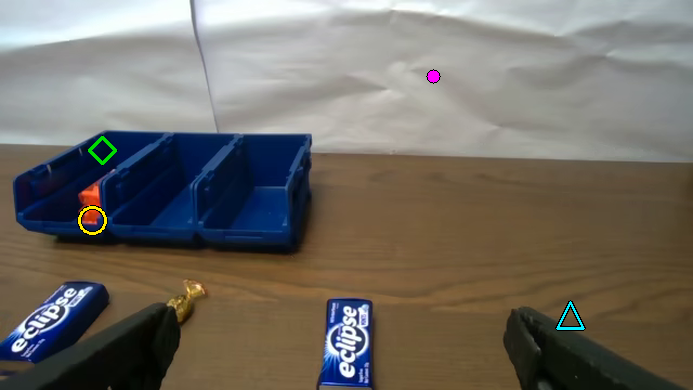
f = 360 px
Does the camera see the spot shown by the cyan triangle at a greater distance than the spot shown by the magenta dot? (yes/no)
No.

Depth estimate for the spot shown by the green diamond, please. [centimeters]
48.2 centimetres.

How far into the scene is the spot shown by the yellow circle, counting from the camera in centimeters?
Close to 41.3 centimetres.

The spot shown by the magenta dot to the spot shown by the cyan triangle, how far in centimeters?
Around 38.4 centimetres.

